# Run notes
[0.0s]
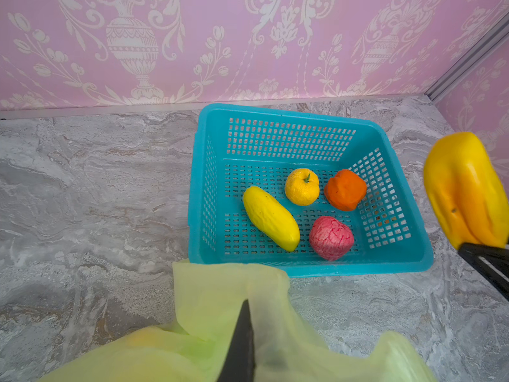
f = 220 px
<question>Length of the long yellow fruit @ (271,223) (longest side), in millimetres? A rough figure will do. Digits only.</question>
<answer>121</answer>
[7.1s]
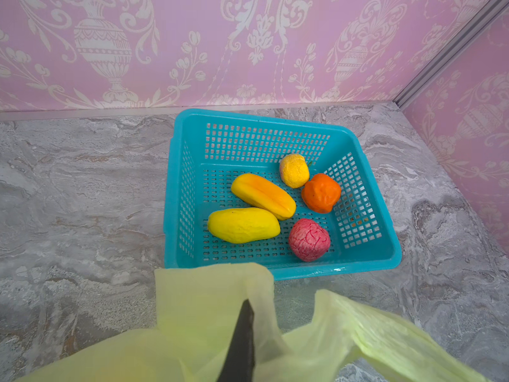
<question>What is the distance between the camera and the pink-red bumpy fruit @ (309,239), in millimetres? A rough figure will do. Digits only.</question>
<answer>356</answer>
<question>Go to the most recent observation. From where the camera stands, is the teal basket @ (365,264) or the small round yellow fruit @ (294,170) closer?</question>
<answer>teal basket</answer>
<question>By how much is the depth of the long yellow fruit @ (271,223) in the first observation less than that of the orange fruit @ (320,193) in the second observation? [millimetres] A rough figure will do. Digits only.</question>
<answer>55</answer>
